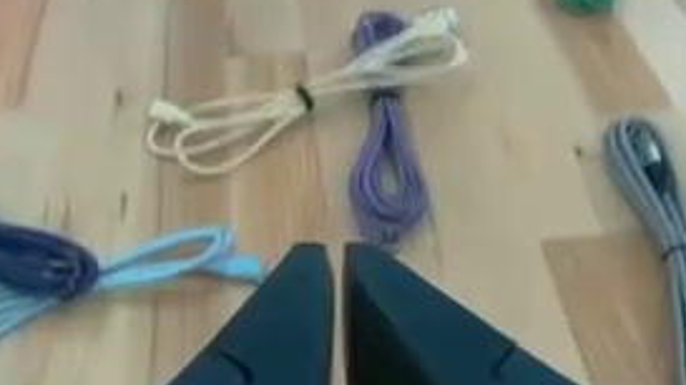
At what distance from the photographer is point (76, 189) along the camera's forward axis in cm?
38.4

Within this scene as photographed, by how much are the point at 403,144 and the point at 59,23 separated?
0.234m

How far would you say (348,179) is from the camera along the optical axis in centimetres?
38.6

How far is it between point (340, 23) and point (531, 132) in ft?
0.434

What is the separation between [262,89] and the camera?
1.417ft

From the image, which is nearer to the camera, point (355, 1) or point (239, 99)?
point (239, 99)

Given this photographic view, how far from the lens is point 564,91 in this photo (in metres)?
0.425

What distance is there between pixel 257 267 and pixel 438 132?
12.0 cm

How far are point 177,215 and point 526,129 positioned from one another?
17.5 cm

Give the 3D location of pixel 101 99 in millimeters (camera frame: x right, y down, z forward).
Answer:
(-131, -51, 429)

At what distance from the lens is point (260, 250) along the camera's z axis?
0.358 metres

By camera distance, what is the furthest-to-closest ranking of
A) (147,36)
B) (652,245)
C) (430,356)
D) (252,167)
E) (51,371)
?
(147,36)
(252,167)
(652,245)
(51,371)
(430,356)

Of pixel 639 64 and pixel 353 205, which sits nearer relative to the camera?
pixel 353 205

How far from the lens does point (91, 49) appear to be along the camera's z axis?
0.460 meters

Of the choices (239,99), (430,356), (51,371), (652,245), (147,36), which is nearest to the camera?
(430,356)

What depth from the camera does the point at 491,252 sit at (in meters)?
0.356

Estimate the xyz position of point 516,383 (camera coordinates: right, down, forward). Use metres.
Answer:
(0.014, 0.016, 0.070)

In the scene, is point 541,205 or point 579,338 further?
point 541,205

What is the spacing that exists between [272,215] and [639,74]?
8.21 inches

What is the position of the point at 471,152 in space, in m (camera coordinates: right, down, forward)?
(0.060, -0.020, 0.398)

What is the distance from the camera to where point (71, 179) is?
1.273ft

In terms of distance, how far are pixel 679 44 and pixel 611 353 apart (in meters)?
0.206

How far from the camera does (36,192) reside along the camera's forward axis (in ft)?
1.257
